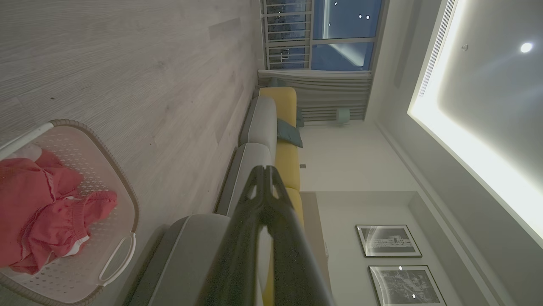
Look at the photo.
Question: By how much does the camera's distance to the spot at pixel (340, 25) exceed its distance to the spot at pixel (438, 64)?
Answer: 0.76 m

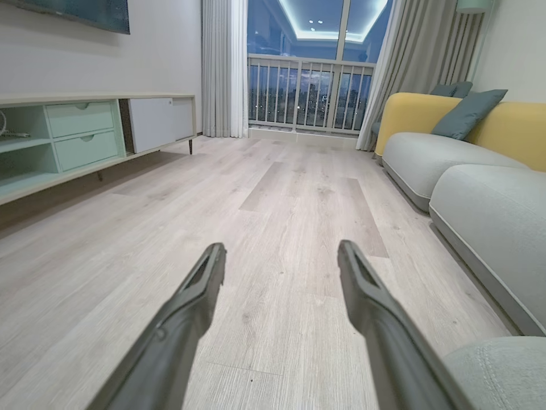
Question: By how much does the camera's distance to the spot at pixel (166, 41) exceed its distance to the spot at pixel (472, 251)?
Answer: 1.60 m

